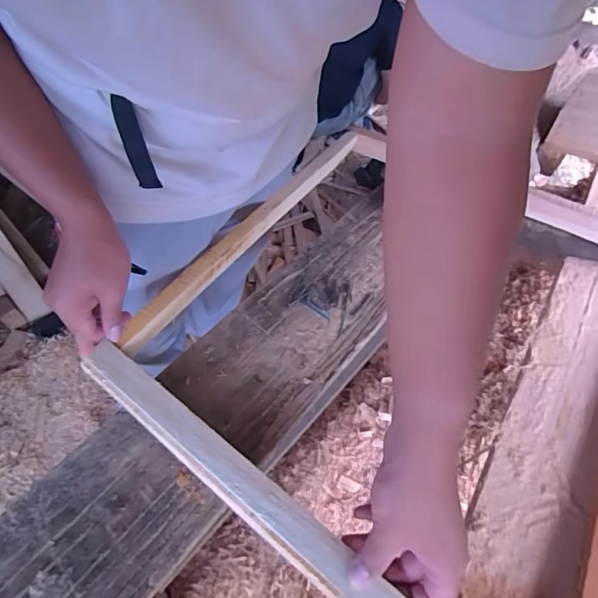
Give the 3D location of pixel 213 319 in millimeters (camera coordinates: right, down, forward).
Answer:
(-232, 51, 1114)

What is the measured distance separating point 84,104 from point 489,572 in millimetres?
585

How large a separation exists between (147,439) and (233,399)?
4.08 inches

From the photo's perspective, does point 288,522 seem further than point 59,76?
Yes

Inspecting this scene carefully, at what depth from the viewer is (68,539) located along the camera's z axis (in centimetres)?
40.7

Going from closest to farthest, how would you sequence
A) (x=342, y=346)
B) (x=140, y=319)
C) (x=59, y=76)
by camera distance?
1. (x=59, y=76)
2. (x=140, y=319)
3. (x=342, y=346)

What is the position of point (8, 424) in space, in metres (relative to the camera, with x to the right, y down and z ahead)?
(-0.725, 0.311, 1.003)

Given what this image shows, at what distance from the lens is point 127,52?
0.245 meters

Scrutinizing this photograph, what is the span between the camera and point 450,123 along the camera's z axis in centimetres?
28.9

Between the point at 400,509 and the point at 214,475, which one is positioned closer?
the point at 400,509

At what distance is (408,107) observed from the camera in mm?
302

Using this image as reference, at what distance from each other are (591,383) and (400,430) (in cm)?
34.9

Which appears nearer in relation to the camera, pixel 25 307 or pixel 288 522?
pixel 288 522

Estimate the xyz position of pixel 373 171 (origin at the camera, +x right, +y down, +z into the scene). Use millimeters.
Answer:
(287, -521, 1728)

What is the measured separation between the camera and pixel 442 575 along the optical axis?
14.97 inches

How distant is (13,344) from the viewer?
43.67 inches

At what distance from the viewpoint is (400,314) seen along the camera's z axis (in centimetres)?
34.7

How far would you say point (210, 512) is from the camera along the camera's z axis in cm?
44.7

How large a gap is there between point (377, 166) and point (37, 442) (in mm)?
1487

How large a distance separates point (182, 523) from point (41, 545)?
0.132m

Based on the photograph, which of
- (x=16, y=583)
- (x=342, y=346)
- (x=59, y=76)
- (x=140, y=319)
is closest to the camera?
(x=59, y=76)

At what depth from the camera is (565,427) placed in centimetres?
56.2

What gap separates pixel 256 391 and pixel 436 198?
1.026 ft
